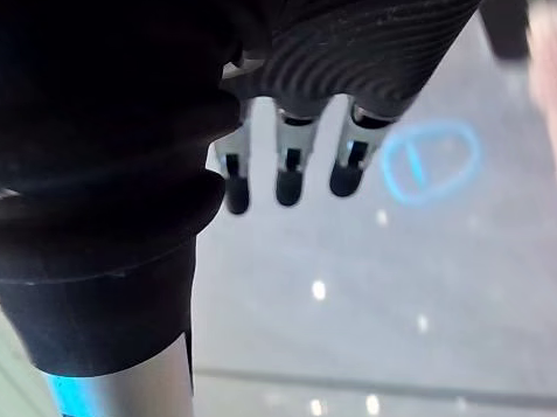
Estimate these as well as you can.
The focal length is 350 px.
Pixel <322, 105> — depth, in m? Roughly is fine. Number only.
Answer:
0.11
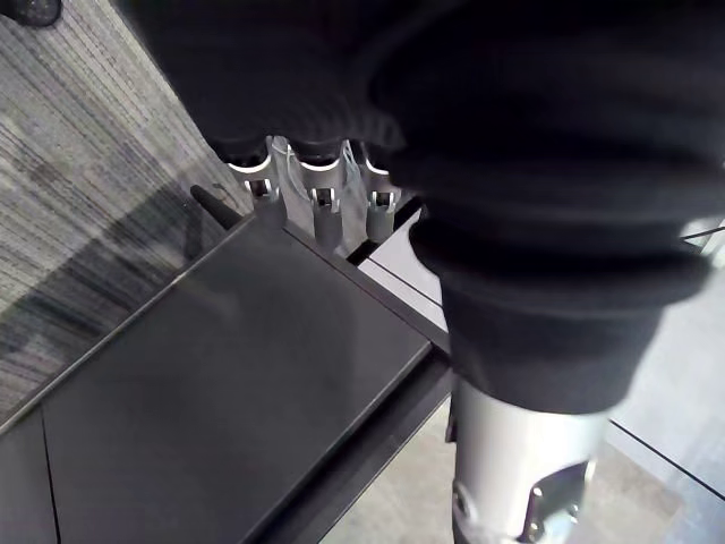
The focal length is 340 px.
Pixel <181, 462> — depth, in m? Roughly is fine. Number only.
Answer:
0.31
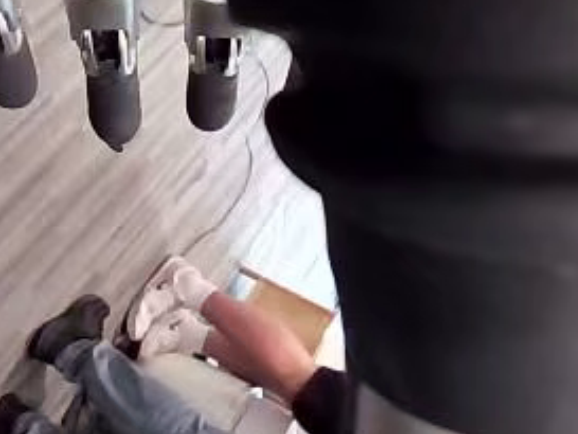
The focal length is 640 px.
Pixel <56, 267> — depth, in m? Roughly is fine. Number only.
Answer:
1.28
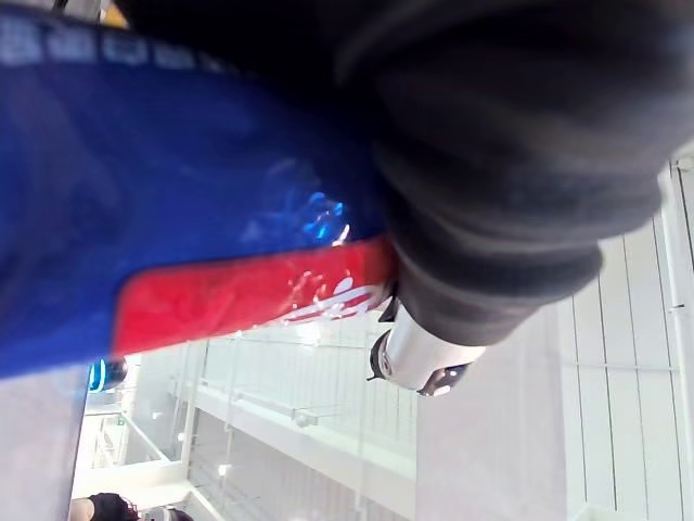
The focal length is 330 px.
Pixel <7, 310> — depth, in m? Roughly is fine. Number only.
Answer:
0.05
